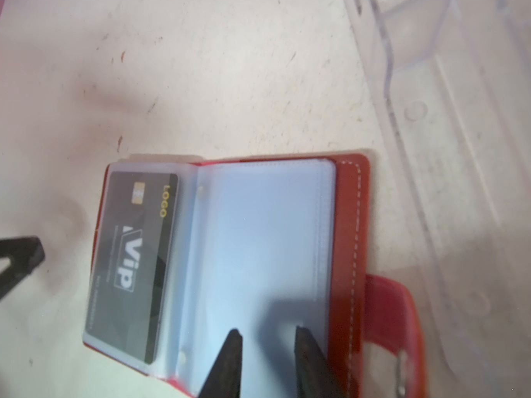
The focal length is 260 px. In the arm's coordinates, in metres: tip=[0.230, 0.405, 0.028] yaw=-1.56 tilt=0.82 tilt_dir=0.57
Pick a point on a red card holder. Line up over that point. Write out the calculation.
Red card holder: at (345, 245)
Going straight down, the gripper lands at: (271, 338)
Offset right in the image ≈ 0.029 m
Offset up in the image ≈ 0.032 m
Image right, in the arm's axes = (cos(yaw), sin(yaw)) = (cos(-1.56), sin(-1.56)) = (0.011, -1.000)
Image up, in the arm's axes = (-sin(yaw), cos(yaw)) = (1.000, 0.011)
Move = offset right × image right + offset up × image up = 0.029 × (0.011, -1.000) + 0.032 × (1.000, 0.011) = (0.032, -0.029) m
Target = tip + move = (0.230, 0.405) + (0.032, -0.029) = (0.262, 0.376) m
Distance to move = √(0.032² + (-0.029)²) = 0.043 m
Lined up to begin with (within 0.02 m)? 0.043 ≥ 0.02, so no
